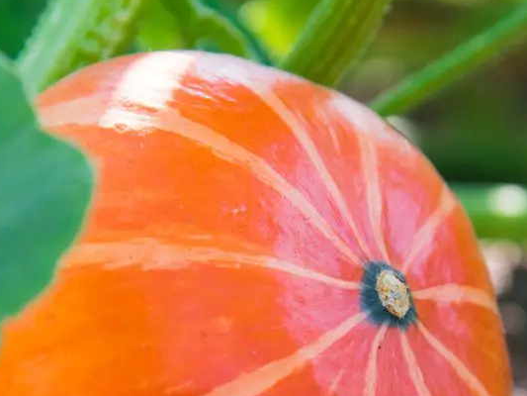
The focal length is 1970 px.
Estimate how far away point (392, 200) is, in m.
0.583
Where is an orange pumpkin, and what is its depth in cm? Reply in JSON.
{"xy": [239, 384], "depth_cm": 53.5}
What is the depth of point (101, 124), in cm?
56.6
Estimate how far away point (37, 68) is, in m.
0.652
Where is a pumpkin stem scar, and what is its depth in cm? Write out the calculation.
Pixel: (387, 296)
Endpoints: (369, 262), (402, 328)
Apparent size = √((402 − 369)² + (328 − 262)²) = 74 px
True size ≈ 2.1 cm
Distance = focal length × true size / apparent size = 1970 × 2.1 / 74 = 55.9 cm
